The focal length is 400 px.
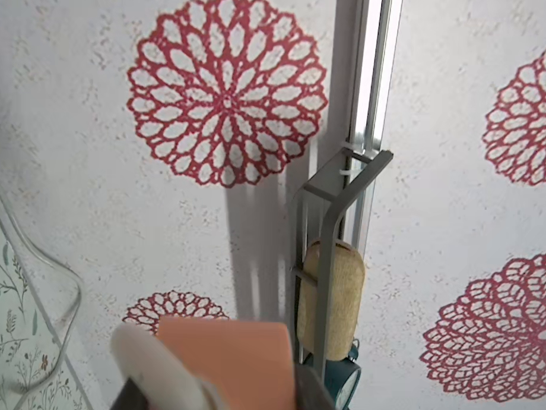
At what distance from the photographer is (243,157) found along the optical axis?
450 millimetres

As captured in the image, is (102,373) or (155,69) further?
(102,373)

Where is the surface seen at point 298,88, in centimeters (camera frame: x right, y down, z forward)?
(2.4, -11.4, 40.5)

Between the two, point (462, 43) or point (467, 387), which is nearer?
point (462, 43)

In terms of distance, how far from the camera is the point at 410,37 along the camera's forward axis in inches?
15.06

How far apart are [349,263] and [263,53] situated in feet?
0.67

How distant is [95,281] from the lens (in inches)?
21.29

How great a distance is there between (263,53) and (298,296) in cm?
24.1

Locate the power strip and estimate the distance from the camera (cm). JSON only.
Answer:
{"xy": [243, 400], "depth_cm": 8.3}

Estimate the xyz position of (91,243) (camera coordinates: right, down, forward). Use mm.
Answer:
(-236, 45, 499)

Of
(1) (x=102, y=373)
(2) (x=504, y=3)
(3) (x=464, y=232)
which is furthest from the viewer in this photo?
(1) (x=102, y=373)

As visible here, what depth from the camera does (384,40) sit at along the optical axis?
351mm

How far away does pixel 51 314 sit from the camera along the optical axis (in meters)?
0.56

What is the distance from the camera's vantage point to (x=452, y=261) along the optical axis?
1.901ft

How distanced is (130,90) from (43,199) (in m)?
0.17

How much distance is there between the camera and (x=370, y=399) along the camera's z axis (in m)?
0.79

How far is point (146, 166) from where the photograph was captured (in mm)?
442

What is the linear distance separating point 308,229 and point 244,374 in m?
0.30
